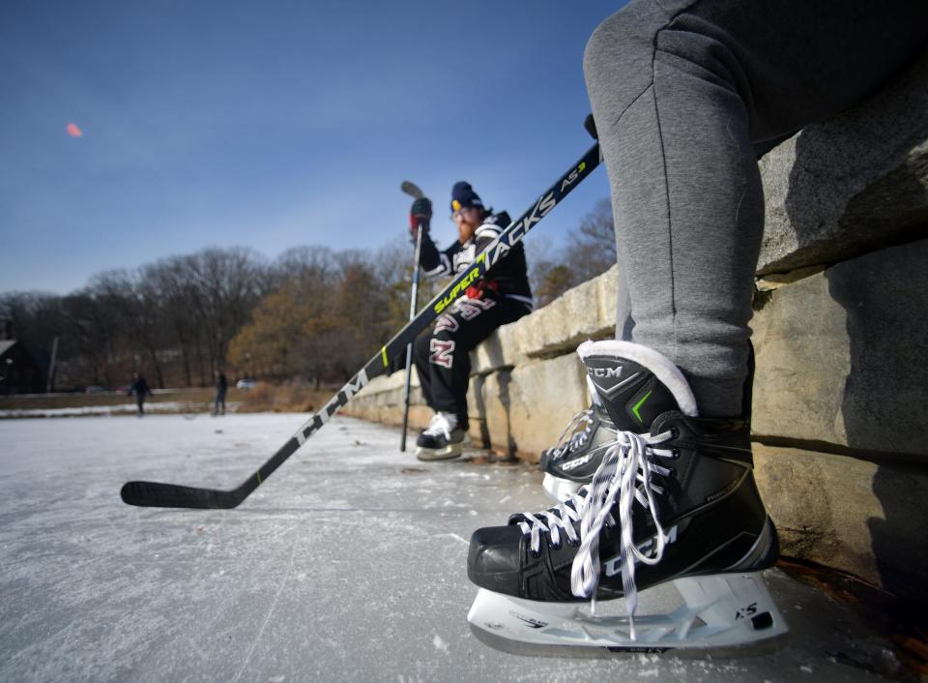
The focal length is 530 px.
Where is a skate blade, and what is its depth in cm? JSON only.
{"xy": [673, 633], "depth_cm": 47.5}
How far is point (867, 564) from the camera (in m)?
0.57
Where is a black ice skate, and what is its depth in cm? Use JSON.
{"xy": [638, 530], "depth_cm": 47.3}
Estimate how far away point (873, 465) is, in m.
0.57
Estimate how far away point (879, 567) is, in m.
0.56
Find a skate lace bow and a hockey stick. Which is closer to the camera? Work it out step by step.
Skate lace bow: pixel (598, 514), depth ≈ 47.2 cm
Hockey stick: pixel (375, 363), depth ≈ 106.3 cm
Depths: 47.2 < 106.3
Closer: skate lace bow
